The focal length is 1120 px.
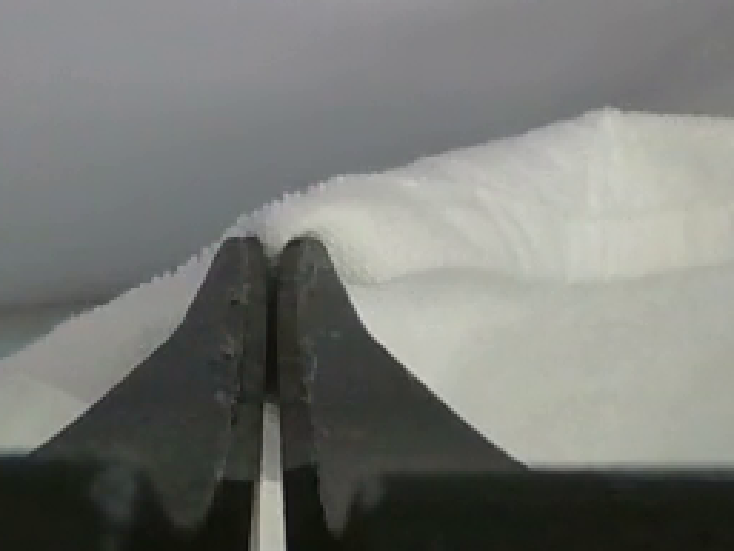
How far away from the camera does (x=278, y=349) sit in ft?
0.36

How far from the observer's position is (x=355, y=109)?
39.6 cm

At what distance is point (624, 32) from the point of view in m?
0.41

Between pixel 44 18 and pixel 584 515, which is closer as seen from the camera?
pixel 584 515

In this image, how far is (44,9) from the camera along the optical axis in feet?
0.94

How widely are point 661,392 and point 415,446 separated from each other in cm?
18.8

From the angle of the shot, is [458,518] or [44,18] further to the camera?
[44,18]

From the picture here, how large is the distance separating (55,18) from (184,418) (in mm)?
229

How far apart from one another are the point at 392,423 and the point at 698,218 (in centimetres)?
18.0

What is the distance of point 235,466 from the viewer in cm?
7.9

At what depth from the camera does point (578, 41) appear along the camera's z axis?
1.317 feet

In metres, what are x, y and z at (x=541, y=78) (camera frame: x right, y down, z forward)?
(0.064, -0.074, 0.419)

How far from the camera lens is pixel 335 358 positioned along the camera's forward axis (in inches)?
4.07

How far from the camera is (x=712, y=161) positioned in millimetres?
262

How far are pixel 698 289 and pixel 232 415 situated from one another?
0.594ft

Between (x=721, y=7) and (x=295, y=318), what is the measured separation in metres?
0.34

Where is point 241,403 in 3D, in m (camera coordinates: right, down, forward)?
(-0.011, 0.010, 0.092)

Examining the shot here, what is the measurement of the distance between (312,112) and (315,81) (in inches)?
0.86

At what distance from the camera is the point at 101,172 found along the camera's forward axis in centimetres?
37.7

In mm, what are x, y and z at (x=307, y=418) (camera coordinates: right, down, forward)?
(-5, 11, 90)
